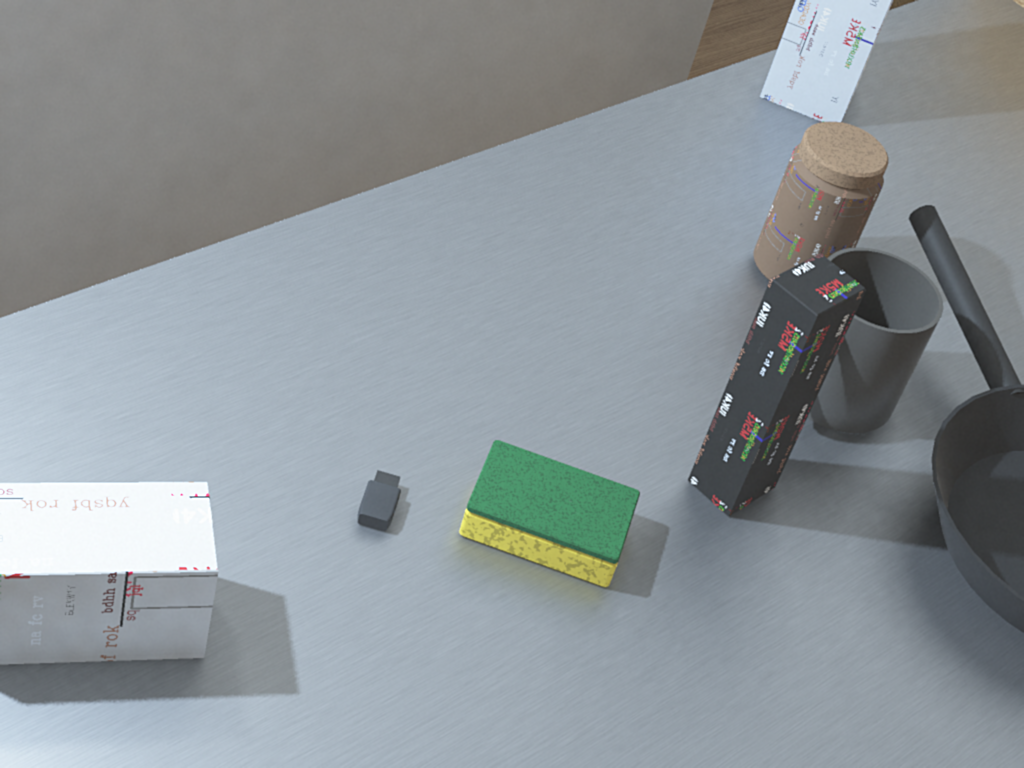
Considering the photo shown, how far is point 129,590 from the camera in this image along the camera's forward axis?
1004 mm

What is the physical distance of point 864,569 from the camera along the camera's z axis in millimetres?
1225

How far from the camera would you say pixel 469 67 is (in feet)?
6.328

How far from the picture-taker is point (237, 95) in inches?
67.68

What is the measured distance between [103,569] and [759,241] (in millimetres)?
630

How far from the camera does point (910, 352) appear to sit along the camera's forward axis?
1273 mm

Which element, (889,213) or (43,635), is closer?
(43,635)

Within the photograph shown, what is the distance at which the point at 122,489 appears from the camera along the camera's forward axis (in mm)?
1033

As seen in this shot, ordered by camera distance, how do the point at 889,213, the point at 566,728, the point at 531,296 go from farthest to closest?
1. the point at 889,213
2. the point at 531,296
3. the point at 566,728

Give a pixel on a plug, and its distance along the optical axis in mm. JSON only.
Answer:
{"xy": [379, 501], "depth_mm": 1159}

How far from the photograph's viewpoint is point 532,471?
118.2 centimetres

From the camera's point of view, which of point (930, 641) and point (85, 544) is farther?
point (930, 641)

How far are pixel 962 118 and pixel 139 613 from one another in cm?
94.9

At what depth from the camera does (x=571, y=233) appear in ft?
4.640

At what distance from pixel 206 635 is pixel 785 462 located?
16.37 inches

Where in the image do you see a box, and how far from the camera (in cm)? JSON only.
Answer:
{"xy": [775, 382], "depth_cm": 115.5}

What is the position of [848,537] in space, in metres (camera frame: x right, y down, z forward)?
(0.225, 0.103, 1.243)

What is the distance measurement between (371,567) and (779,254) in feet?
1.454

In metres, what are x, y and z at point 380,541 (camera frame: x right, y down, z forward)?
(-0.082, 0.098, 1.152)
